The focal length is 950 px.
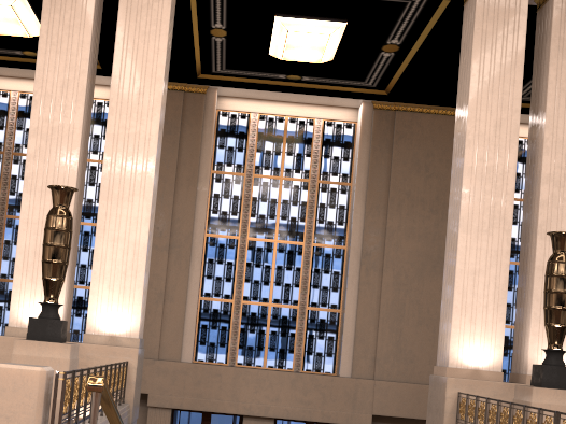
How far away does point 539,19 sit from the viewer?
1374 cm

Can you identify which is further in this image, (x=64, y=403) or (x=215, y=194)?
(x=215, y=194)

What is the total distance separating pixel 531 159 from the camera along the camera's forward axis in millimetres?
13395

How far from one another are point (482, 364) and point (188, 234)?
825 cm

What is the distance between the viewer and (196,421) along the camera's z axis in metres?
18.8

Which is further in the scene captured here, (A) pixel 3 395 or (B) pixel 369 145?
(B) pixel 369 145

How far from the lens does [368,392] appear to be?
18636 mm

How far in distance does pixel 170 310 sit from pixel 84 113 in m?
7.13

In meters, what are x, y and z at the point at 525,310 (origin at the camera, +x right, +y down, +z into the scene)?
(3.23, 1.33, 12.87)

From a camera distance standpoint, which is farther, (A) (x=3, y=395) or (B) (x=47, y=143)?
(B) (x=47, y=143)

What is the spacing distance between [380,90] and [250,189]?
10.9 ft

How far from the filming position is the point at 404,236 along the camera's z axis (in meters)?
19.5

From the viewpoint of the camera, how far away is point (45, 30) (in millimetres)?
12707

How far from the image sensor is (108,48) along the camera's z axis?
17.6 meters

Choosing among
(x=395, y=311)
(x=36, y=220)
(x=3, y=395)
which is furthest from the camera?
(x=395, y=311)

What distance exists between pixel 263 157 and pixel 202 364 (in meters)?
4.61

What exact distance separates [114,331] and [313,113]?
9319mm

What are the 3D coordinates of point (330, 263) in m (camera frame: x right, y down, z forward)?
(0.99, 1.08, 19.93)

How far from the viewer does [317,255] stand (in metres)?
19.9

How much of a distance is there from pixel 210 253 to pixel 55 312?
353 inches

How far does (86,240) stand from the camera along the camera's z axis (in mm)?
19658

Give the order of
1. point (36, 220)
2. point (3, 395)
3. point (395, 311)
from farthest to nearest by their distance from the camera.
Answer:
point (395, 311) > point (36, 220) > point (3, 395)

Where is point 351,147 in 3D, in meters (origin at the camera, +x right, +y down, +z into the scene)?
(1.42, -1.33, 20.31)
